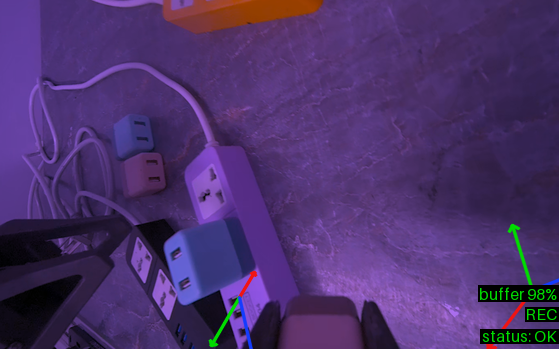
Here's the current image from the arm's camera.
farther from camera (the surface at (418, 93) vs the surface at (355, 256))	the surface at (355, 256)
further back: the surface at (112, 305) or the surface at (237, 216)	the surface at (112, 305)
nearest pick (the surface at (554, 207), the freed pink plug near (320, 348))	the freed pink plug near (320, 348)
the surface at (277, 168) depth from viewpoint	22.8 cm
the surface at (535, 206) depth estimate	12.1 cm
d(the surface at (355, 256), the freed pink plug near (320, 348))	11.6 cm
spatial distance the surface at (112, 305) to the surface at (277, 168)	36.8 cm
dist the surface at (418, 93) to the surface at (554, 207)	8.7 cm
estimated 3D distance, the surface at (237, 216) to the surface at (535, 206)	18.4 cm
